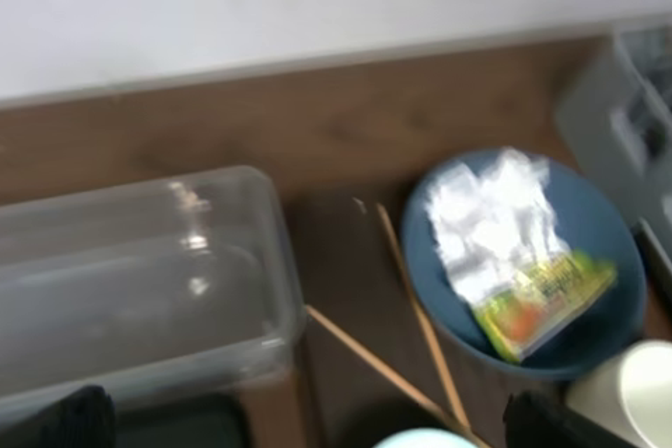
Q: Determine whether the dark blue plate at 591,228 is within 20 centimeters of the end-effector fingertips. Reply YES or NO.
A: NO
